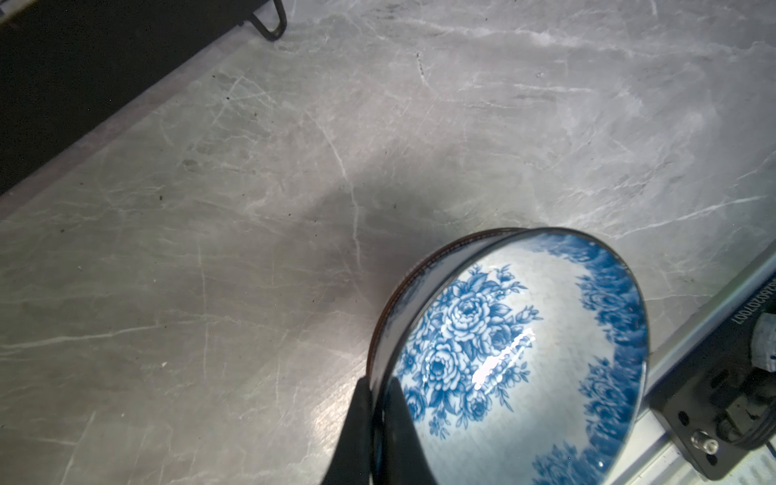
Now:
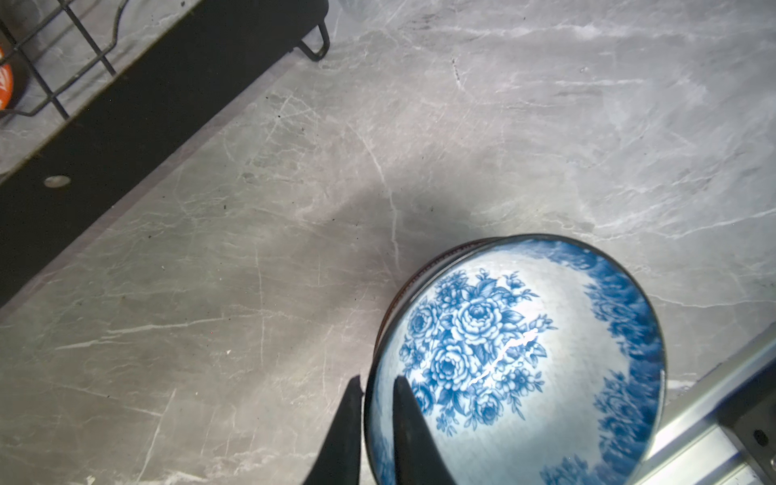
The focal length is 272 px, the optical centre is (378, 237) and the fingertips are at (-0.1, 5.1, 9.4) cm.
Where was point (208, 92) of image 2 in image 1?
[136, 59]
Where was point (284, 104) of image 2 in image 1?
[234, 85]
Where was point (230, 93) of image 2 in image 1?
[165, 64]
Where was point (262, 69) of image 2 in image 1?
[206, 41]
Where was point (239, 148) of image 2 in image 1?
[180, 131]
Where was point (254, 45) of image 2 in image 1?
[194, 10]
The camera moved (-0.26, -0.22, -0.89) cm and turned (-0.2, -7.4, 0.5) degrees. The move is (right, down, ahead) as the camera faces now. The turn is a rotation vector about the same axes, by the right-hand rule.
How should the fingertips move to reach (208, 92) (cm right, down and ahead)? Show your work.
Same point in image 1: (136, 59)
Lens distortion: small
With the camera's turn undone = (136, 59) rotated by (0.2, 7.4, -0.5) degrees = (191, 77)
Shift in x = 191 - 208 = -17 px
Pixels from centre = 191 - 378 = -187 px
Depth = (focal length * move right - pixels from centre * move ahead) / shift = (272 * (-0.26) - (-187) * (-0.89)) / (-17) = (-70.72 - 166.43) / (-17) = -237.15 / (-17) = 14.0 cm
Right of the camera: about -8.8 cm
Down from the camera: about -7.1 cm
Offset = (right, down, depth) - fingertips = (-8.8, -7.1, 14.0) - (-0.1, 5.1, 9.4) = (-8.7, -12.2, 4.6) cm
Between the fingers? no
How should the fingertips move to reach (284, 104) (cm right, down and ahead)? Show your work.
Same point in image 1: (234, 85)
Lens distortion: small
With the camera's turn undone = (234, 85) rotated by (0.2, 7.4, -0.5) degrees = (275, 93)
Shift in y = 93 - 104 = -11 px
Pixels from centre = 93 - 237 = -144 px
Depth = (focal length * move down - pixels from centre * move ahead) / shift = (272 * (-0.22) - (-144) * (-0.89)) / (-11) = (-59.84 - 128.16) / (-11) = -188 / (-11) = 17.1 cm
Right of the camera: about -5.9 cm
Down from the camera: about -7.9 cm
Offset = (right, down, depth) - fingertips = (-5.9, -7.9, 17.1) - (-0.1, 5.1, 9.4) = (-5.8, -13.0, 7.7) cm
Between the fingers? no
